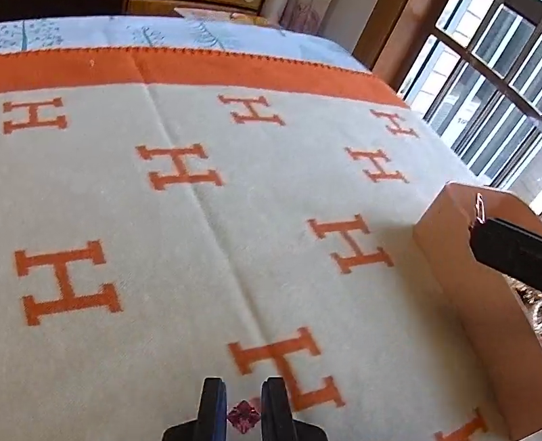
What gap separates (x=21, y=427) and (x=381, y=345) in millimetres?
184

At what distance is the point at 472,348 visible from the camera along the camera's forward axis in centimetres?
24.2

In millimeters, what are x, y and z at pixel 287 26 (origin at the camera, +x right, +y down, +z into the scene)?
(52, -528, 1041)

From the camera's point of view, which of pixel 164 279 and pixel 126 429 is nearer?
pixel 126 429

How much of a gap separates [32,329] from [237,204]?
14.2cm

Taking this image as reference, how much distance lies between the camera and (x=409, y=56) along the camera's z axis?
90.8 cm

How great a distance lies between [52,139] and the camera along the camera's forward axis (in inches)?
9.61

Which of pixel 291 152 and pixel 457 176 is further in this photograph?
pixel 457 176

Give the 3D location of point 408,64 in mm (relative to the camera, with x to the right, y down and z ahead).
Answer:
(332, -384, 919)

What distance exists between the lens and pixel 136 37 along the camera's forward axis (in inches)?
15.58

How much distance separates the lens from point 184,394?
162mm

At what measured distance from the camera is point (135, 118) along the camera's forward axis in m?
0.29

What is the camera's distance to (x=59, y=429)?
13.2 cm

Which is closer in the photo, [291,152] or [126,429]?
[126,429]

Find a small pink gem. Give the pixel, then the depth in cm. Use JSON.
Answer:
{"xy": [243, 415], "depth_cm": 16.4}

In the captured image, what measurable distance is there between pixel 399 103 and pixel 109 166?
37.5 cm

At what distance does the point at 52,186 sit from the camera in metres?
0.22

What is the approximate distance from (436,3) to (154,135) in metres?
0.83
